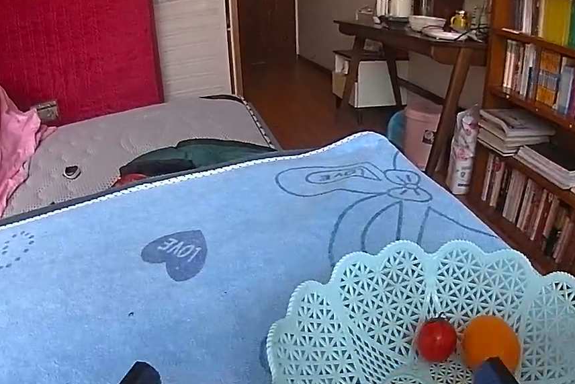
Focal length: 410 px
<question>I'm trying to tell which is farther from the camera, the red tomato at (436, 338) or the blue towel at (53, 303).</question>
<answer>I'd go with the blue towel.</answer>
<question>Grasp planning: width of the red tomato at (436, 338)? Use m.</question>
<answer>That'd be about 0.027 m.</answer>
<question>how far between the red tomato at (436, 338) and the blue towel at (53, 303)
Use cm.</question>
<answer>Best guess: 30.7 cm.</answer>
